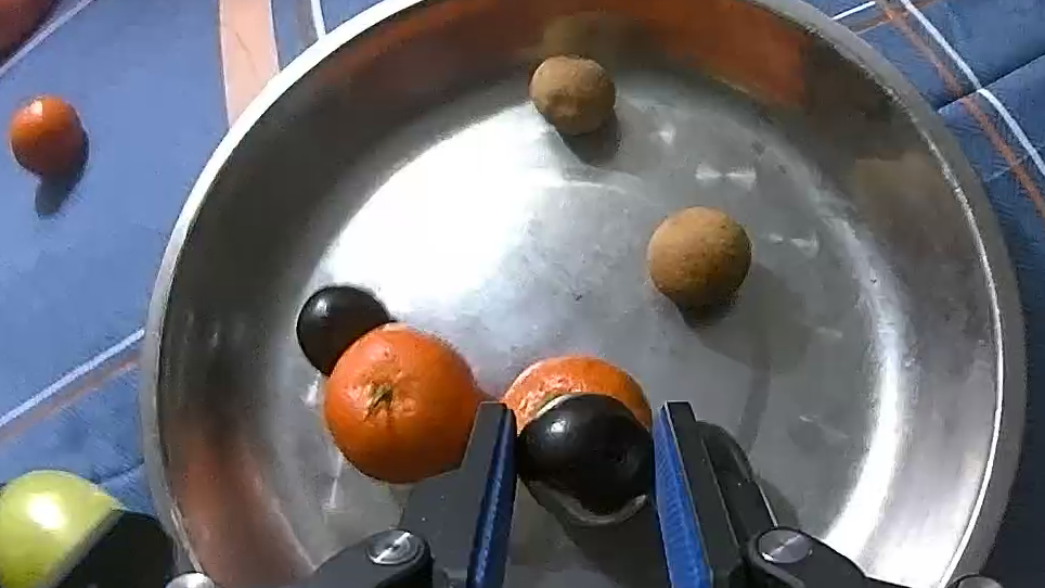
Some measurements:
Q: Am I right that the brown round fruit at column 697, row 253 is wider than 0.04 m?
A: no
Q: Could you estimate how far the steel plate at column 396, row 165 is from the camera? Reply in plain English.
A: Approximately 0.205 m.
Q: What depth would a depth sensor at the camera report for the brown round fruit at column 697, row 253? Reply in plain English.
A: Estimated at 0.161 m.
